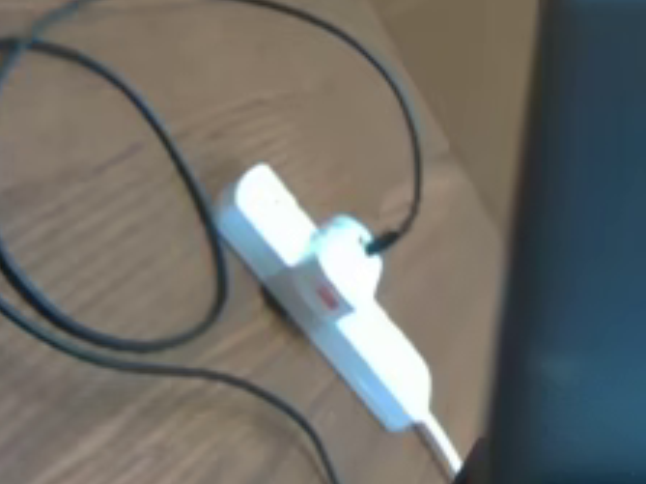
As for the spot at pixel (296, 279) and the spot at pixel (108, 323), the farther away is the spot at pixel (296, 279).
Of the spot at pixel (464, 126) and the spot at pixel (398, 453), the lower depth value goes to the spot at pixel (398, 453).
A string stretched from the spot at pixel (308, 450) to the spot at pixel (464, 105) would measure 539 mm.
